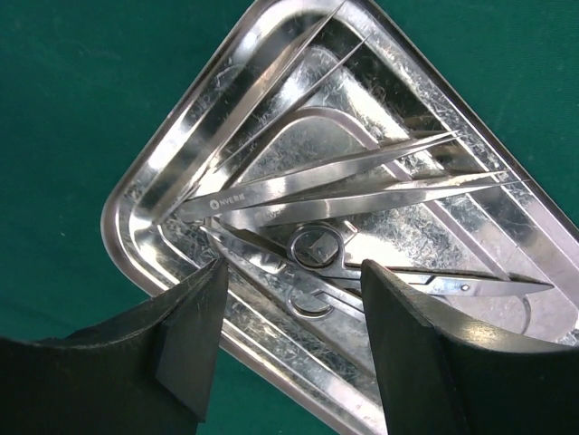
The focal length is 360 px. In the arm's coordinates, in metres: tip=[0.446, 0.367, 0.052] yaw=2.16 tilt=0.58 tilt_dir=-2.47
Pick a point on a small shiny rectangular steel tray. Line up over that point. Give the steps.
Small shiny rectangular steel tray: at (127, 217)
Going straight down, the gripper lands at: (296, 246)
Offset right in the picture ≈ -0.081 m
Offset up in the picture ≈ 0.013 m
Picture right, in the arm's axes = (cos(yaw), sin(yaw)) = (cos(2.16), sin(2.16)) = (-0.556, 0.831)
Picture up, in the arm's axes = (-sin(yaw), cos(yaw)) = (-0.831, -0.556)
Move = offset right * picture right + offset up * picture up = -0.081 * (-0.556, 0.831) + 0.013 * (-0.831, -0.556) = (0.034, -0.075) m
Goal = tip + move = (0.446, 0.367) + (0.034, -0.075) = (0.480, 0.292) m
Length of the move = sqrt(0.034^2 + (-0.075)^2) = 0.082 m
Lined up before moving (within 0.02 m)? 0.082 >= 0.02, so no
